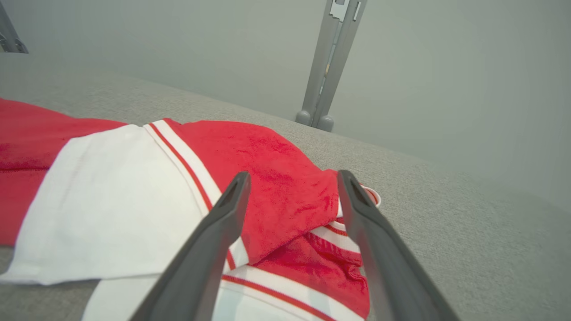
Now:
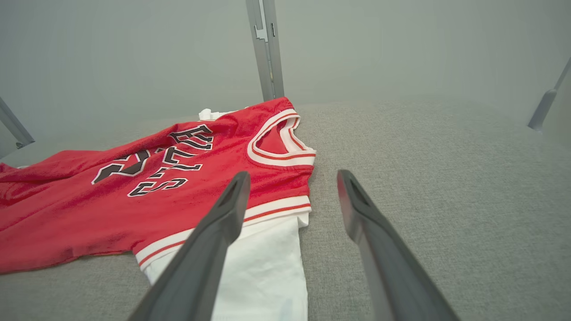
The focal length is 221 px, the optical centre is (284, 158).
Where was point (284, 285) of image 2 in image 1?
out of view
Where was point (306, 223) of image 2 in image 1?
out of view
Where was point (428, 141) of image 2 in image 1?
out of view
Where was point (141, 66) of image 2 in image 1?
out of view
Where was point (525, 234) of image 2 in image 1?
out of view
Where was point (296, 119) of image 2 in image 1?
hidden
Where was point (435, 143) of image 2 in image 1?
out of view
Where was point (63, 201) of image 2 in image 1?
out of view
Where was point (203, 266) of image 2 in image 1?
on the gripper
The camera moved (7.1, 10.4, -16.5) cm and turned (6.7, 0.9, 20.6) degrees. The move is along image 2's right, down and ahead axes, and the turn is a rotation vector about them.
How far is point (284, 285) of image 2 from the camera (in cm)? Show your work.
Same point in image 1: out of view, so can't triangulate
Estimated depth ≈ 17.0 cm
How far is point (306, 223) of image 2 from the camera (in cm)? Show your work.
Same point in image 1: out of view, so can't triangulate
Estimated depth ≈ 21.1 cm
